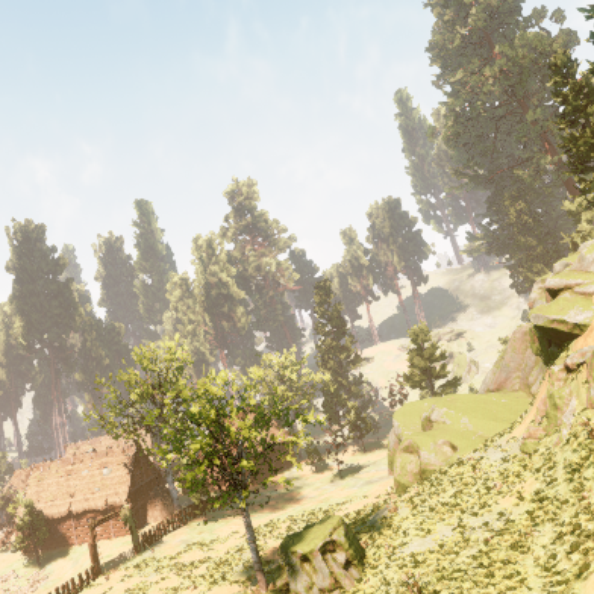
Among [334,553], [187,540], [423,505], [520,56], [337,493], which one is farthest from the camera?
[520,56]

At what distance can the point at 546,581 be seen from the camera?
583 inches

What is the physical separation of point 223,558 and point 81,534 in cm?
2243

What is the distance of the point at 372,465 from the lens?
46704mm

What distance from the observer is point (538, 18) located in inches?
2933

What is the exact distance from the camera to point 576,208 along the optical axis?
204 ft

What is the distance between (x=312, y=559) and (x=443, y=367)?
1587 inches

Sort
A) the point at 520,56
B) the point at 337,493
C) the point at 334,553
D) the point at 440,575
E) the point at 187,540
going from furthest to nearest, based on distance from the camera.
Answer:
the point at 520,56, the point at 337,493, the point at 187,540, the point at 334,553, the point at 440,575

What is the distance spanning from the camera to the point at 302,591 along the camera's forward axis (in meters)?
19.5

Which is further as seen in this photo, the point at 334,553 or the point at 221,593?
the point at 221,593

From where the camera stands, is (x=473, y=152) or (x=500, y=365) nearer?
(x=500, y=365)

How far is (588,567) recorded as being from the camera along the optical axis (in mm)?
13890

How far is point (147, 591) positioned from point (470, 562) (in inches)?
766

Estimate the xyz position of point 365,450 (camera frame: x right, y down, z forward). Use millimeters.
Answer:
(7658, 18329, 58652)

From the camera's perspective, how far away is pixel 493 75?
67624mm

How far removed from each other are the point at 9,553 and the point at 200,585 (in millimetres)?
32334

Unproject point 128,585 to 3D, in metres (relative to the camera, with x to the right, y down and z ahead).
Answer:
(-10.82, 18.31, 29.20)

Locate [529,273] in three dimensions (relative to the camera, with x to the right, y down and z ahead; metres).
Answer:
(31.32, -3.09, 71.82)

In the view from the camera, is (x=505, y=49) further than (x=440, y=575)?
Yes

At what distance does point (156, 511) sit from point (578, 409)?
3748 cm

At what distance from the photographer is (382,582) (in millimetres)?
18888

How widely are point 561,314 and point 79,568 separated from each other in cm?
4054

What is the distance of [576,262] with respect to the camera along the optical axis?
2635cm
